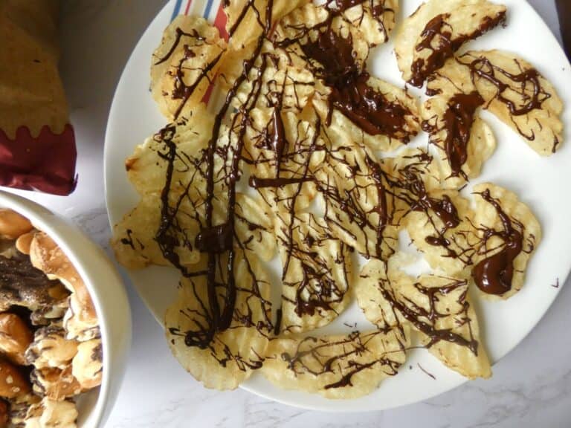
Guess how far the crinkle cut chip at pixel (336, 362) is from the lens.
about 44.9 cm
More than 1 cm wide: is that true of the crinkle cut chip at pixel (336, 362)? Yes or no?
yes
Estimate the actual length of the crinkle cut chip at pixel (336, 362).
about 7.3 cm
